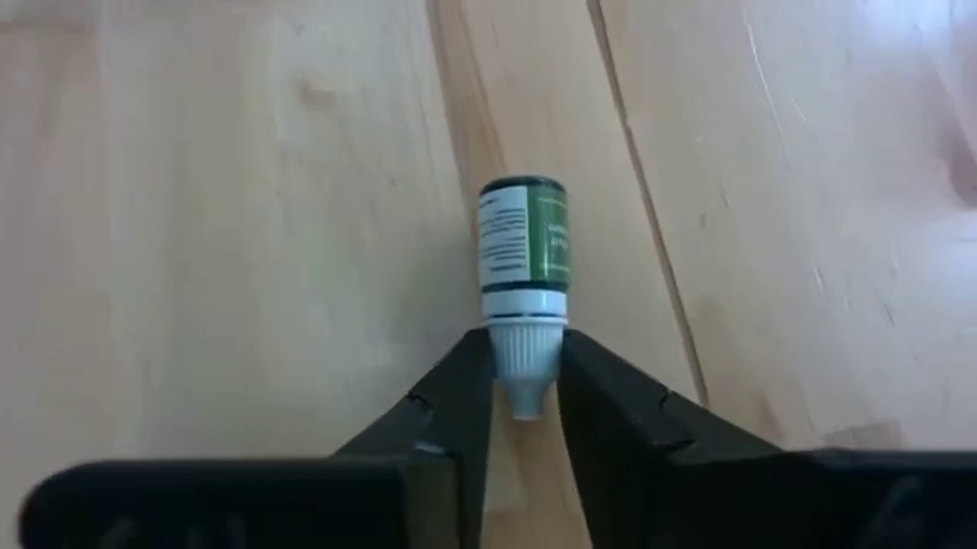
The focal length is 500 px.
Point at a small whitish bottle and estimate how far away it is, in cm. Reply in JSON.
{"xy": [524, 238], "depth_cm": 9.9}
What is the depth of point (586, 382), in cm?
8.7
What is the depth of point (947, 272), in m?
0.118
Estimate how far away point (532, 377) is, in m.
0.099
